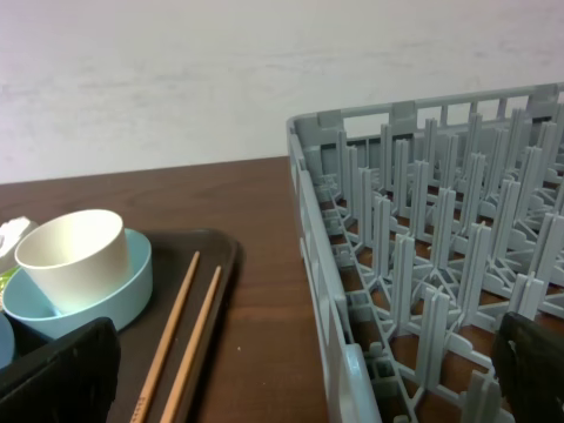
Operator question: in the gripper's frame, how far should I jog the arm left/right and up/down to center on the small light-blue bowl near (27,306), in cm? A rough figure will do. Left by 22 centimetres, down by 13 centimetres.
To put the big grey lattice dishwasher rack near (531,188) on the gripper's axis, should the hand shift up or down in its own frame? Down.
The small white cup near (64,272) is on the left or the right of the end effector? Left.
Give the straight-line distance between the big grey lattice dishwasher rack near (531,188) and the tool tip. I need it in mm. 376 millimetres.
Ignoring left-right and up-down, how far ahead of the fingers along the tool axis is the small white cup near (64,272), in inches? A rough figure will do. 6 inches.
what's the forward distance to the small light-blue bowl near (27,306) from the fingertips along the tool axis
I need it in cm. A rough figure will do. 17 centimetres.
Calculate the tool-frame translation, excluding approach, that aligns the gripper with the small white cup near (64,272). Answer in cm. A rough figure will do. Left by 17 centimetres, down by 9 centimetres.
